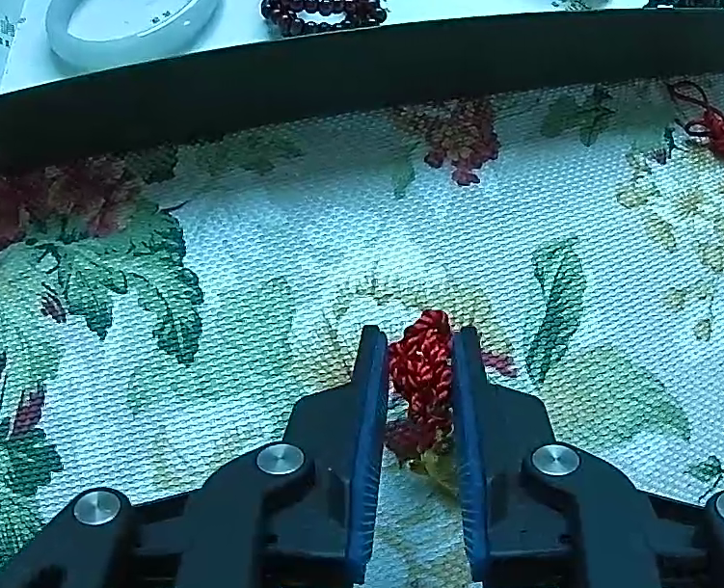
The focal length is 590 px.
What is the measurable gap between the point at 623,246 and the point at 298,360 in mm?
97

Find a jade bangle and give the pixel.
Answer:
(134,17)

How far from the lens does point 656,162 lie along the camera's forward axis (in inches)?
6.74

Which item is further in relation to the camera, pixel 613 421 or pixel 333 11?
pixel 333 11

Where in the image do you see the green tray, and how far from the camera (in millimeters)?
[383,80], 164 millimeters

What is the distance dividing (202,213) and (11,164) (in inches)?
2.71

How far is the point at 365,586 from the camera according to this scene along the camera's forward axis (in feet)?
0.418

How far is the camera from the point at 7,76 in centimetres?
18.2

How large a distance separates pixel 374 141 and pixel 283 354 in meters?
0.069

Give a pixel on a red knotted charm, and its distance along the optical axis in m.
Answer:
(423, 364), 0.125 m

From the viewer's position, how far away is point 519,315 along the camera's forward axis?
0.153 metres

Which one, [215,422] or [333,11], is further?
[333,11]

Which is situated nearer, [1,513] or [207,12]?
[1,513]

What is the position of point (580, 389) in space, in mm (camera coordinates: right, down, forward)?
(55, 26, 145)

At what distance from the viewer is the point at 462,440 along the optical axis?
0.093 meters

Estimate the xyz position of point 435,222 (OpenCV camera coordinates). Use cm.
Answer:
(2.0, -2.0, 16.3)

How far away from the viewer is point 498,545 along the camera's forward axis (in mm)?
72

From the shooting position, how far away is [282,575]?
0.073 m

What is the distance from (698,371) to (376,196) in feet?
0.342

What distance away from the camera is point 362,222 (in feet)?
0.534
